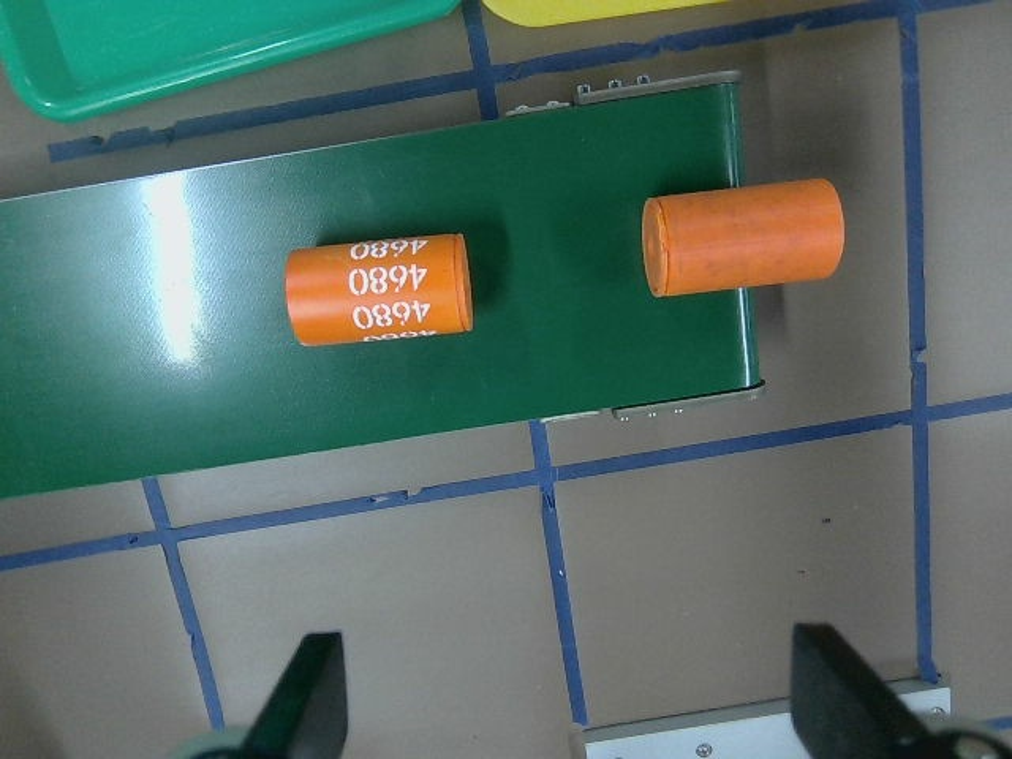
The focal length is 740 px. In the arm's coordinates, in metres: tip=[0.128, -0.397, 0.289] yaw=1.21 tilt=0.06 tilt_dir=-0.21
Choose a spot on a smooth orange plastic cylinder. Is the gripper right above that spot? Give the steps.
Smooth orange plastic cylinder: pixel (767, 233)
Where the gripper would land: (529, 418)
Error right in the picture ≈ 0.106 m
Error up in the picture ≈ 0.091 m
Picture right, in the arm's axes = (cos(yaw), sin(yaw)) = (cos(1.21), sin(1.21)) = (0.353, 0.936)
Picture up, in the arm's axes = (-sin(yaw), cos(yaw)) = (-0.936, 0.353)
Move = error right * picture right + error up * picture up = 0.106 * (0.353, 0.936) + 0.091 * (-0.936, 0.353) = (-0.048, 0.131) m
Target = tip + move = (0.128, -0.397) + (-0.048, 0.131) = (0.080, -0.266) m
Length of the move = sqrt((-0.048)^2 + 0.131^2) = 0.140 m
Lined up (within 0.02 m)? 0.140 >= 0.02, so no
